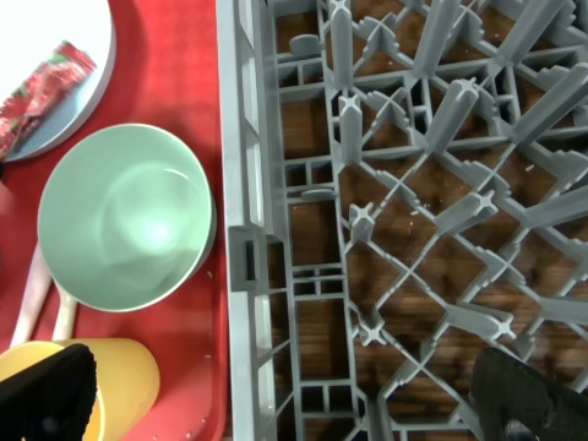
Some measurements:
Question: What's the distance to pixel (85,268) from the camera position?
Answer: roughly 0.263 m

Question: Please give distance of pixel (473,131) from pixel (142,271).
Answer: roughly 0.244 m

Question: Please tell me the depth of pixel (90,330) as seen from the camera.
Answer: roughly 0.283 m

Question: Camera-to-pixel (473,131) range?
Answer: roughly 0.260 m

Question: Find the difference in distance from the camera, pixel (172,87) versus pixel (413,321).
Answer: roughly 0.051 m

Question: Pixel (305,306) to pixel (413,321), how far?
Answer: roughly 0.069 m

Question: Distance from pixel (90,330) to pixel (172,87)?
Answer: roughly 0.191 m

